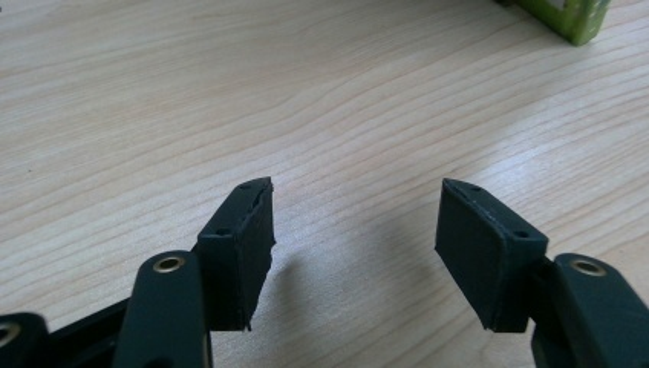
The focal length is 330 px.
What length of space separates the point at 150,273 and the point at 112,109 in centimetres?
13.7

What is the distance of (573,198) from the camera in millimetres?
121

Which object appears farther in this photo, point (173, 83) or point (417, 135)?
point (173, 83)

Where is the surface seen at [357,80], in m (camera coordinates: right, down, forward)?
(0.016, -0.052, 0.164)

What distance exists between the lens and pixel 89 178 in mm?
142

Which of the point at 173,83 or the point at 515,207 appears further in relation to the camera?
the point at 173,83

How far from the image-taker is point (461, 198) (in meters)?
0.083

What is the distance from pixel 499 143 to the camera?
137mm

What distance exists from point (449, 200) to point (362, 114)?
7.4 centimetres

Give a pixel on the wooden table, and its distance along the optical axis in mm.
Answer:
(230, 98), 163 mm

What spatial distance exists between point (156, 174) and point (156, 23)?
11.9 cm

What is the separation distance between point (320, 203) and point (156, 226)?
64mm

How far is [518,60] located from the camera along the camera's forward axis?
164mm

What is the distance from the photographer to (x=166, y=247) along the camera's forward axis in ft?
0.401

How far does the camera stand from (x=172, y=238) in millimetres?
124

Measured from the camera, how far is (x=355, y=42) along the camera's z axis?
0.592 feet

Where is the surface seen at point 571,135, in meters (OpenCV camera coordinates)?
(0.102, -0.021, 0.137)

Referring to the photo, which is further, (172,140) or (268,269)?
(172,140)
